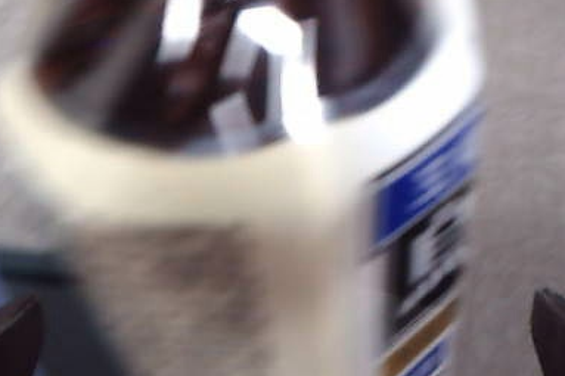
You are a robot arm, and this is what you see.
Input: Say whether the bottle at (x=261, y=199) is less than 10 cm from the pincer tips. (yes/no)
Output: Yes
